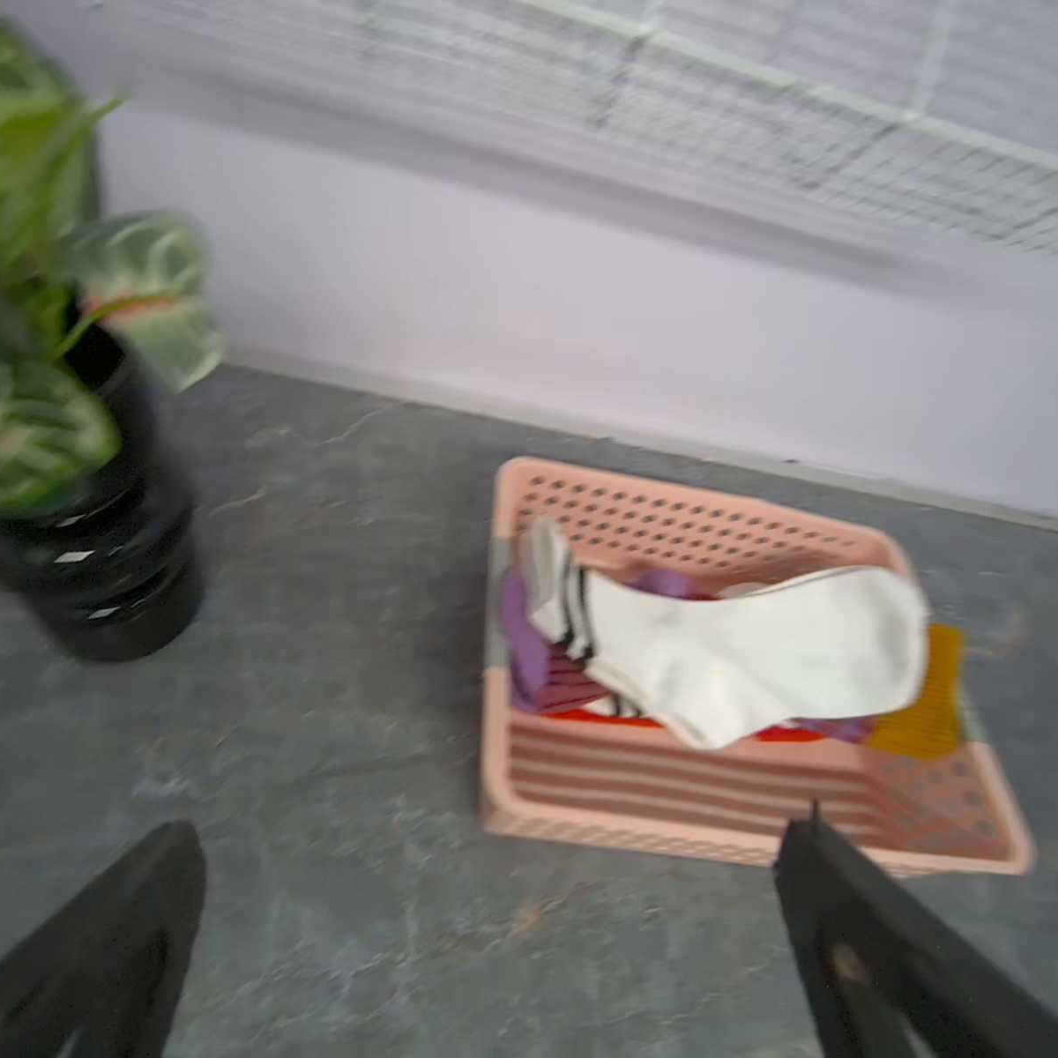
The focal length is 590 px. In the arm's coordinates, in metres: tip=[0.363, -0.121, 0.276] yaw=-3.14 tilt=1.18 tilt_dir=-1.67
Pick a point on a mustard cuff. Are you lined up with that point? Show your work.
Mustard cuff: at (923, 707)
Going straight down, the gripper lands at: (352, 988)
Gap right in the image ≈ 0.321 m
Gap up in the image ≈ 0.127 m
Image right, in the arm's axes = (cos(yaw), sin(yaw)) = (cos(-3.14), sin(-3.14)) = (-1.000, -0.002)
Image up, in the arm's axes = (-sin(yaw), cos(yaw)) = (0.002, -1.000)
Move = gap right × image right + gap up × image up = 0.321 × (-1.000, -0.002) + 0.127 × (0.002, -1.000) = (-0.321, -0.128) m
Target = tip + move = (0.363, -0.121) + (-0.321, -0.128) = (0.042, -0.249) m
Length of the move = √((-0.321)² + (-0.128)²) = 0.346 m
Lined up (within 0.02 m)? 0.346 ≥ 0.02, so no
